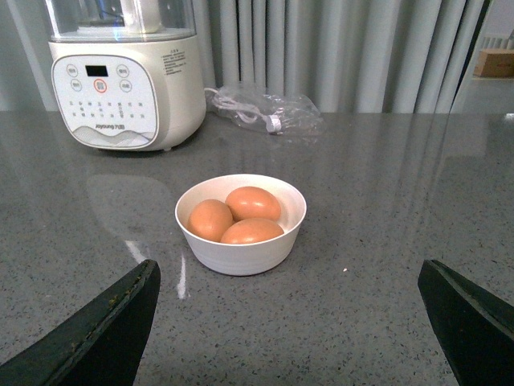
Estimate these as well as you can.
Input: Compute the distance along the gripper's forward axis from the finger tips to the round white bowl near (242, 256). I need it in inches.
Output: 4.8 in.
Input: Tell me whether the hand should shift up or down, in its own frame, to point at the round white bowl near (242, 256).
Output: Down.
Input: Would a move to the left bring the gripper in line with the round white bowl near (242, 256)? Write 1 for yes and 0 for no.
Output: 1
